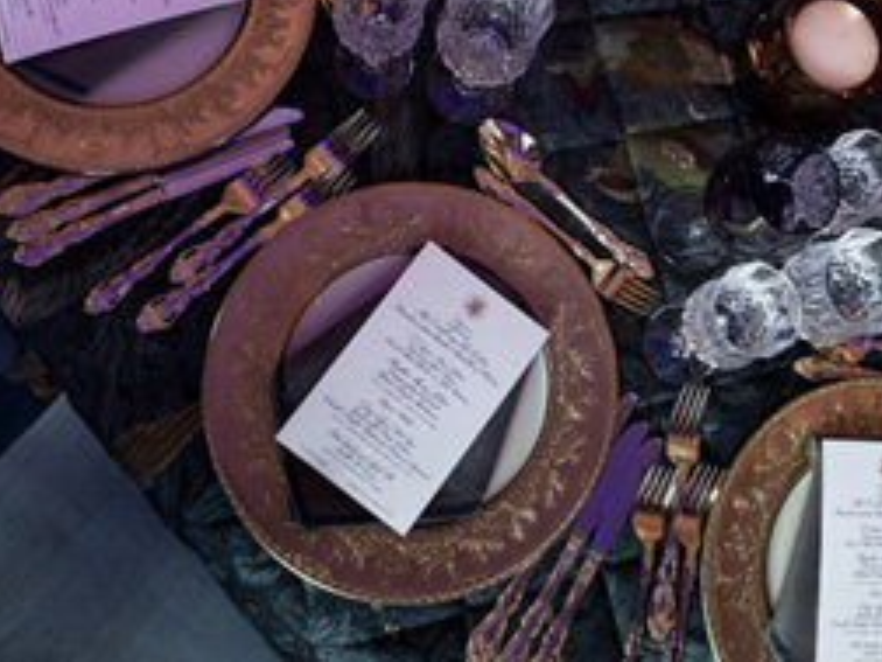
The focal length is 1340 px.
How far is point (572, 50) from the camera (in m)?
1.12
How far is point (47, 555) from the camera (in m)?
1.10
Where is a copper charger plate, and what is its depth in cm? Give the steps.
Position in the image: (512, 502)
Endpoints: (369, 190), (453, 597)
Apparent size = sqrt((453 - 369)**2 + (597 - 190)**2) = 416 px
Real size ~ 30.9 cm
Depth = focal length * real size / apparent size = 1340 * 30.9 / 416 = 99.5 cm
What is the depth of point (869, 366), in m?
1.13
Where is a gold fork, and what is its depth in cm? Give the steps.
Position in the image: (684, 464)
Endpoints: (659, 639), (694, 383)
Apparent size = sqrt((694 - 659)**2 + (639 - 383)**2) = 258 px
Real size ~ 20.5 cm
Depth = focal length * real size / apparent size = 1340 * 20.5 / 258 = 106.5 cm
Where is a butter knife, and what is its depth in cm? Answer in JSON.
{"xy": [75, 183], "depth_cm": 96.2}
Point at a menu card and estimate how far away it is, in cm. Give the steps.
Position in the image: (414, 387)
Endpoints: (341, 488), (488, 288)
Apparent size = sqrt((488 - 341)**2 + (488 - 288)**2) = 248 px
Real size ~ 18.4 cm
Depth = focal length * real size / apparent size = 1340 * 18.4 / 248 = 99.4 cm
